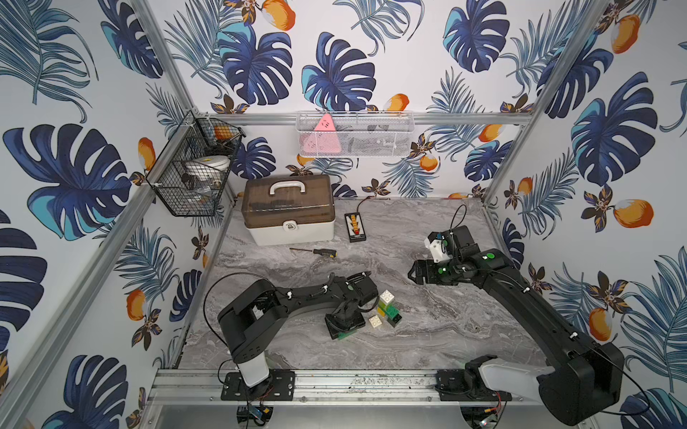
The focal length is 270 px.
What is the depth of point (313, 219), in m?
0.977
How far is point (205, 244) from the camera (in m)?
1.060
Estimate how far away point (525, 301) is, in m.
0.485
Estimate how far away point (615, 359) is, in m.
0.399
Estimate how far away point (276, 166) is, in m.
1.143
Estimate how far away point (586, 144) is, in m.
0.747
